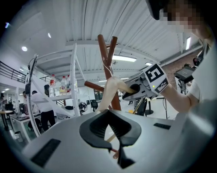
What's the distance between the spot at (150,87) and the spot at (69,117), in cm? Round it. 112 centimetres
From the camera's point of view, is the spot at (131,97) or the spot at (69,117) farther away? the spot at (69,117)
Depth check: which is nearer the camera, the spot at (150,87) or the spot at (132,97)? the spot at (150,87)
What's the depth of the spot at (145,72) in this frame, in cm? Round it. 16 centimetres
Please report the distance between the lens and the spot at (148,95). (Unit: cm) Round it. 15 centimetres
How far away from the viewer does the spot at (152,95) sit, in cm? Round it. 15 centimetres
Using depth, how far is the spot at (152,95) from the spot at (131,97), in cm? Round it. 8 centimetres
